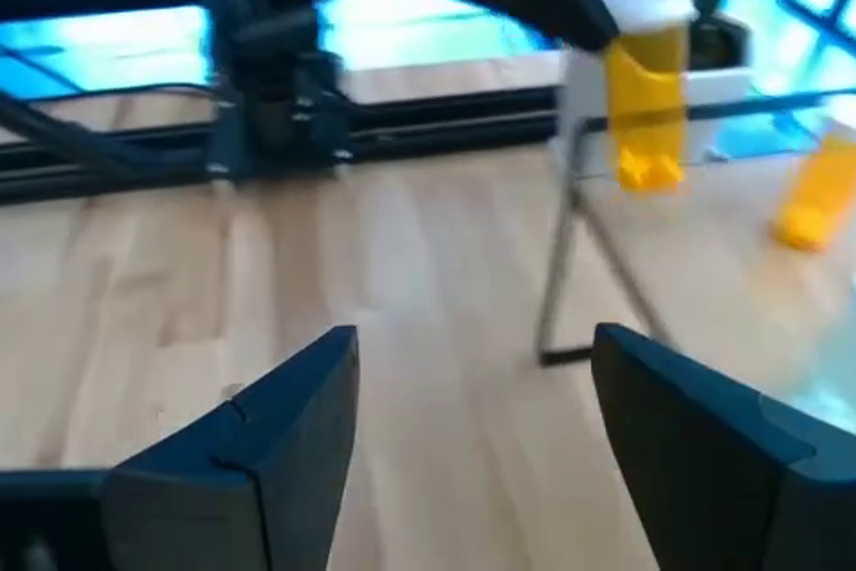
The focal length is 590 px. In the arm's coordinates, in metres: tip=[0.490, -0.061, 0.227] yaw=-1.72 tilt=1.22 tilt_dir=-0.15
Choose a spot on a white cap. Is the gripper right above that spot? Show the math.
White cap: pixel (647, 2)
Spot straight below the gripper: below the image
Offset right in the image ≈ 0.052 m
Offset up in the image ≈ 0.100 m
Image right, in the arm's axes = (cos(yaw), sin(yaw)) = (cos(-1.72), sin(-1.72)) = (-0.149, -0.989)
Image up, in the arm's axes = (-sin(yaw), cos(yaw)) = (0.989, -0.149)
Move = offset right * image right + offset up * image up = 0.052 * (-0.149, -0.989) + 0.100 * (0.989, -0.149) = (0.091, -0.066) m
Target = tip + move = (0.490, -0.061) + (0.091, -0.066) = (0.581, -0.127) m
Distance to move = sqrt(0.091^2 + (-0.066)^2) = 0.112 m
Lined up (within 0.02 m)? 0.112 >= 0.02, so no
